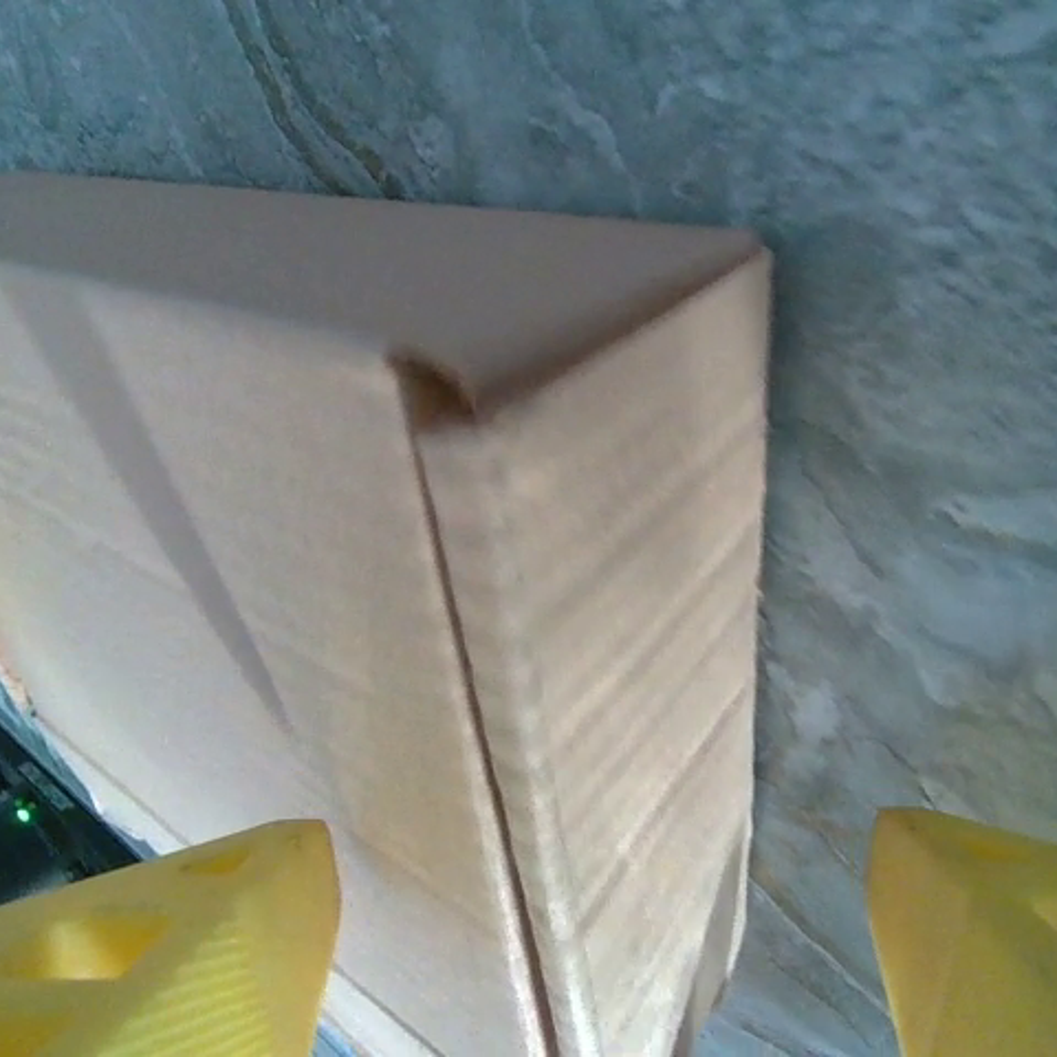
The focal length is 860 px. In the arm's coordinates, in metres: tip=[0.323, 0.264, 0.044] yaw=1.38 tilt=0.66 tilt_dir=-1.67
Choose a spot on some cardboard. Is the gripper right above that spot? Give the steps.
Cardboard: at (349, 507)
Where the gripper would land: (602, 855)
Offset right in the image ≈ -0.009 m
Offset up in the image ≈ 0.047 m
Image right, in the arm's axes = (cos(yaw), sin(yaw)) = (cos(1.38), sin(1.38)) = (0.190, 0.982)
Image up, in the arm's axes = (-sin(yaw), cos(yaw)) = (-0.982, 0.190)
Move = offset right · image right + offset up · image up = -0.009 · (0.190, 0.982) + 0.047 · (-0.982, 0.190) = (-0.048, 0.000) m
Goal = tip + move = (0.323, 0.264) + (-0.048, 0.000) = (0.275, 0.264) m
Length of the move = √((-0.048)² + 0.000²) = 0.048 m
Lined up (within 0.02 m)? 0.048 ≥ 0.02, so no
